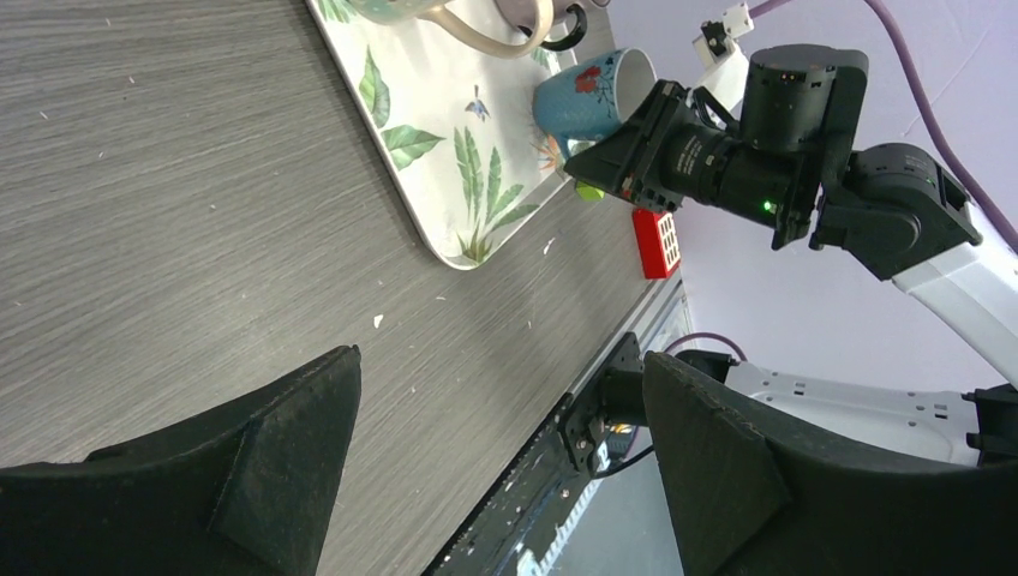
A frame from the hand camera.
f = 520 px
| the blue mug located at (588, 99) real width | 7.1cm |
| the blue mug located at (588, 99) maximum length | 11.9cm |
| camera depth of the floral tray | 42.3cm |
